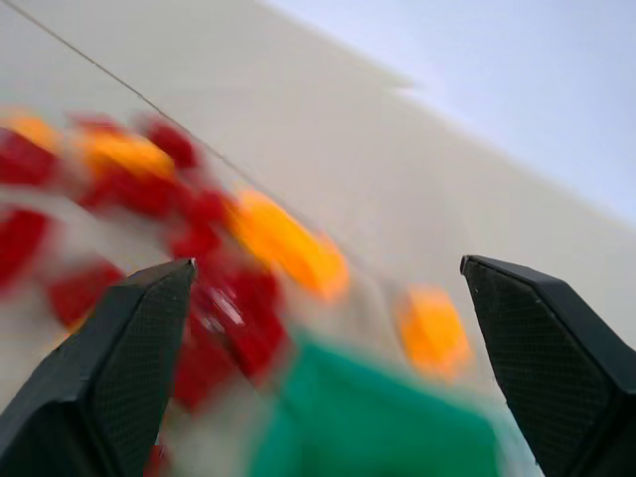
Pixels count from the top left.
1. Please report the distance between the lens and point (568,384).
64 mm
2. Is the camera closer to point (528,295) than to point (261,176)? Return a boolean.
true
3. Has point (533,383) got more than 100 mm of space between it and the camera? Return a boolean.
false
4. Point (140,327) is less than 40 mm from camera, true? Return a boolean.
false
